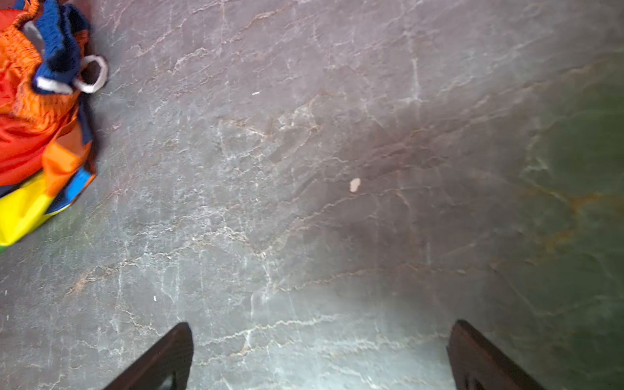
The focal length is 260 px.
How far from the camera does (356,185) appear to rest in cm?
14.4

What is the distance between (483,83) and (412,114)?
33 millimetres

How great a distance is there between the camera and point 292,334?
14.9 cm

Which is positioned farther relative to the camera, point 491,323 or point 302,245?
point 302,245

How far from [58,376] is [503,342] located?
0.345m

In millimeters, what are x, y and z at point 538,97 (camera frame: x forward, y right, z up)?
(112, 99, 40)

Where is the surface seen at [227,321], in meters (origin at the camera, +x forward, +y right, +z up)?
(0.170, -0.053, -0.074)

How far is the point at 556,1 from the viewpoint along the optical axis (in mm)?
114

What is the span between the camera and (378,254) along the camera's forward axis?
0.440ft

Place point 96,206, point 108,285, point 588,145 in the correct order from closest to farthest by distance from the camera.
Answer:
point 588,145
point 108,285
point 96,206

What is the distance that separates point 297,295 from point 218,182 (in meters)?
0.094

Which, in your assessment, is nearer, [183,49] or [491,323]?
[491,323]

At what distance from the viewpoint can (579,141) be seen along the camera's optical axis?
10.4 cm

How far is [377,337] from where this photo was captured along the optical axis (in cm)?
12.9

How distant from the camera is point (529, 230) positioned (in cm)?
10.8

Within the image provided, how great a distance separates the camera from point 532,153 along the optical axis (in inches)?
4.37

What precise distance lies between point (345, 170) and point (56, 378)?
1.026ft

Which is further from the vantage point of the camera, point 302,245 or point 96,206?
point 96,206

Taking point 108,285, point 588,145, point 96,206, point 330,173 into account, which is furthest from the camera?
point 96,206

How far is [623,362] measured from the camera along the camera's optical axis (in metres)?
0.092

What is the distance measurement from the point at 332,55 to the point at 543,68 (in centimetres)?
10.6

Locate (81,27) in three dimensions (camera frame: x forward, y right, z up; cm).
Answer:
(32.1, -28.0, 19.1)

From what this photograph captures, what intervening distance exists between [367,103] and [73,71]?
32.6 centimetres
